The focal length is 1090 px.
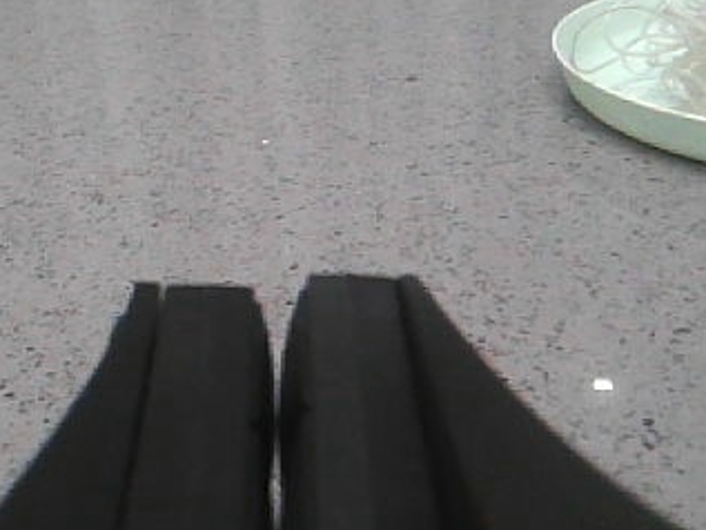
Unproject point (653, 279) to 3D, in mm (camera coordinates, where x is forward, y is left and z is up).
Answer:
(318, -84, -3)

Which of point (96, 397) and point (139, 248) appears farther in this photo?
point (139, 248)

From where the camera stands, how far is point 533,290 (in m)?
0.315

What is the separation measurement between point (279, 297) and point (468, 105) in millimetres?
158

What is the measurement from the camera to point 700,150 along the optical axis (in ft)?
1.224

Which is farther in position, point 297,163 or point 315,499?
point 297,163

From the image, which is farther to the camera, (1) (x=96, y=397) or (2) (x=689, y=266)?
(2) (x=689, y=266)

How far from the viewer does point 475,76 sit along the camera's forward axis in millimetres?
466

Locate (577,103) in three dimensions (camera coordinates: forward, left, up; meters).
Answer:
(0.433, -0.089, 0.064)

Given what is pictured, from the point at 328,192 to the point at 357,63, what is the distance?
0.132 m

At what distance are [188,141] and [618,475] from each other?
0.224 m

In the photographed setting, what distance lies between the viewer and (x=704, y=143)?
0.369 metres

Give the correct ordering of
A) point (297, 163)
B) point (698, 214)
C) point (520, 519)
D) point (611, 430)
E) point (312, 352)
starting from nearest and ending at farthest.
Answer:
1. point (520, 519)
2. point (312, 352)
3. point (611, 430)
4. point (698, 214)
5. point (297, 163)

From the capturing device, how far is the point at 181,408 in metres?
0.093

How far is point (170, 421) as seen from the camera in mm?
91

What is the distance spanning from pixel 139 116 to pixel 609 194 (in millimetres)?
191

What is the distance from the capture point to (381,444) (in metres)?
0.092

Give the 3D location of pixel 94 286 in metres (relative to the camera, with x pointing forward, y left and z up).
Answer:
(0.323, 0.076, -0.006)

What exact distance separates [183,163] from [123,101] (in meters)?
0.074

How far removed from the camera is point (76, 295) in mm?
320

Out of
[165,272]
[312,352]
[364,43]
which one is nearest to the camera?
[312,352]

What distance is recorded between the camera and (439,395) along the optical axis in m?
0.092
